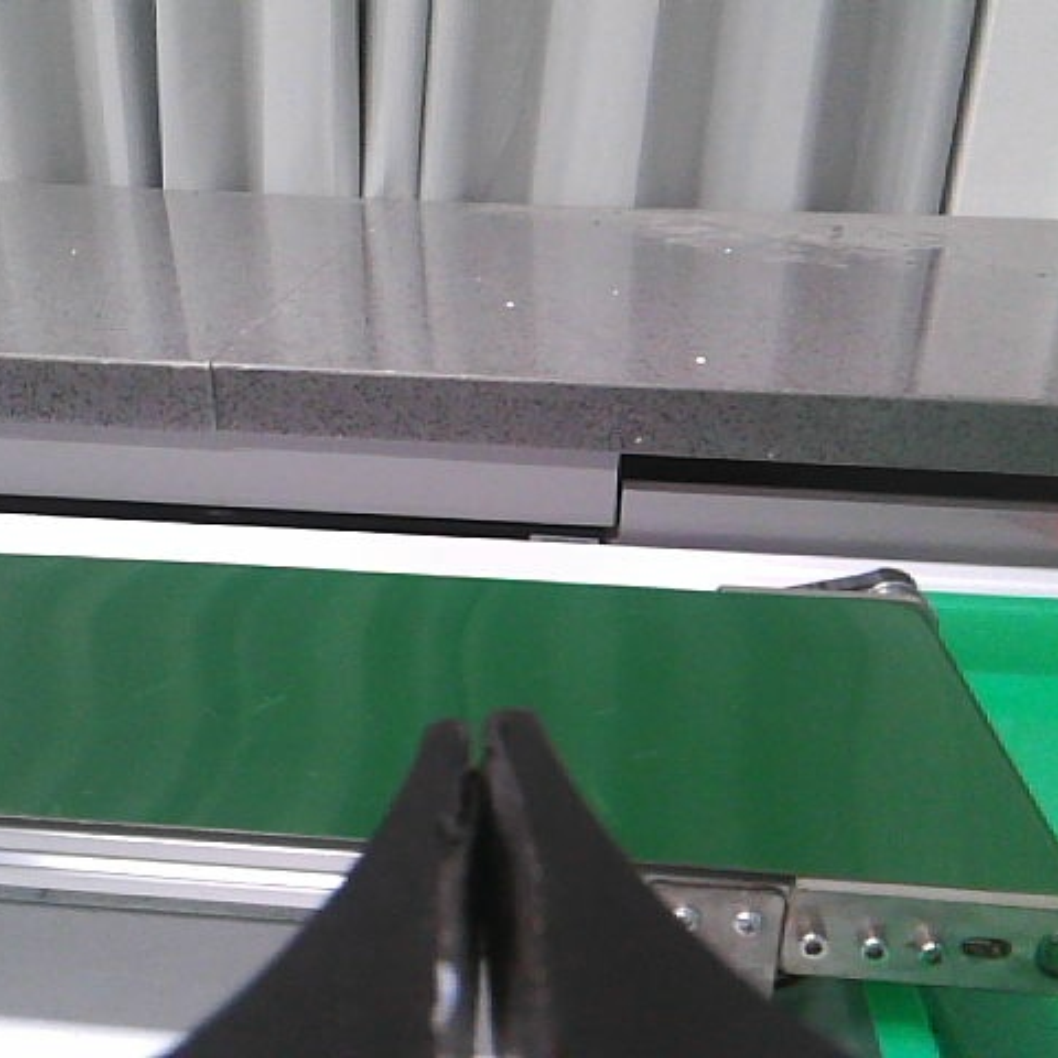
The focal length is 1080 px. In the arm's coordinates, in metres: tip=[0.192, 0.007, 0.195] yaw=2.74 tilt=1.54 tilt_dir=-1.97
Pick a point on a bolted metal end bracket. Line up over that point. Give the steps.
Bolted metal end bracket: pixel (944, 937)
Going straight down, the gripper lands: below the image
Offset right in the image ≈ 0.109 m
Offset up in the image ≈ 0.116 m
Image right, in the arm's axes = (cos(yaw), sin(yaw)) = (cos(2.74), sin(2.74)) = (-0.920, 0.391)
Image up, in the arm's axes = (-sin(yaw), cos(yaw)) = (-0.391, -0.920)
Move = offset right × image right + offset up × image up = 0.109 × (-0.920, 0.391) + 0.116 × (-0.391, -0.920) = (-0.146, -0.064) m
Goal = tip + move = (0.192, 0.007) + (-0.146, -0.064) = (0.046, -0.057) m
Length of the move = √((-0.146)² + (-0.064)²) = 0.159 m
Already lined up (within 0.02 m)? 0.159 ≥ 0.02, so no
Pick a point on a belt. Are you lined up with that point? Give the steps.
Belt: pixel (329, 664)
Going straight down, the gripper lands: below the image
Offset right in the image ≈ -0.055 m
Offset up in the image ≈ 0.219 m
Image right, in the arm's axes = (cos(yaw), sin(yaw)) = (cos(2.74), sin(2.74)) = (-0.920, 0.391)
Image up, in the arm's axes = (-sin(yaw), cos(yaw)) = (-0.391, -0.920)
Move = offset right × image right + offset up × image up = -0.055 × (-0.920, 0.391) + 0.219 × (-0.391, -0.920) = (-0.035, -0.223) m
Goal = tip + move = (0.192, 0.007) + (-0.035, -0.223) = (0.157, -0.216) m
Length of the move = √((-0.035)² + (-0.223)²) = 0.226 m
Lined up (within 0.02 m)? 0.226 ≥ 0.02, so no
